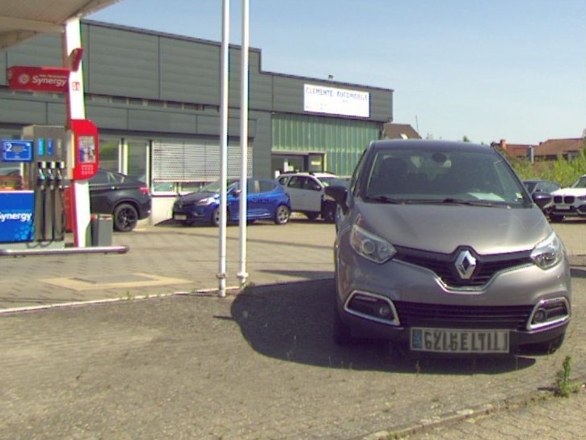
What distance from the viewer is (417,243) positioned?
5478mm

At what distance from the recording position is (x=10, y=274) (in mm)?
10924

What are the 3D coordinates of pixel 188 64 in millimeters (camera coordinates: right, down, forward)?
(-3548, -5130, 27418)

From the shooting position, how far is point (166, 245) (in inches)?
651

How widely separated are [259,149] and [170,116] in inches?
235

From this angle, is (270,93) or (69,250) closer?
(69,250)

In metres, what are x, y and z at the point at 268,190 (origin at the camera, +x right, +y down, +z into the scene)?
(-0.73, -0.92, 25.26)

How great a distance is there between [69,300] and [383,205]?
3.88m

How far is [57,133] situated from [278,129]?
17115mm

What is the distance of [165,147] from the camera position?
24.7 metres

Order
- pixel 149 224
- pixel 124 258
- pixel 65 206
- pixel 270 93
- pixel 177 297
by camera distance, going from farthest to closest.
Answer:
1. pixel 270 93
2. pixel 149 224
3. pixel 65 206
4. pixel 124 258
5. pixel 177 297

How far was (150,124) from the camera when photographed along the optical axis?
2404cm

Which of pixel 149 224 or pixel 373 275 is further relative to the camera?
pixel 149 224

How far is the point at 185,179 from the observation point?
25056mm

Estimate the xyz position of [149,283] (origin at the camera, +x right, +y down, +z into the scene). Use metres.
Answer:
(-1.72, 0.73, 9.86)

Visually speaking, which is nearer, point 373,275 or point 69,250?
point 373,275

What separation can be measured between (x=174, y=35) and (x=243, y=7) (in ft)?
64.8

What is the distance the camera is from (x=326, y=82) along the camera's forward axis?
106 feet

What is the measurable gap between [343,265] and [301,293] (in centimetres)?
247

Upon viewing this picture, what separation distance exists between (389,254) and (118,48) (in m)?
21.6

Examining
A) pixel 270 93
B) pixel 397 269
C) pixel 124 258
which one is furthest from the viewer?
pixel 270 93

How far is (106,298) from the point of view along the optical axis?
25.1ft

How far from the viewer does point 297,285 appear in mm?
8496
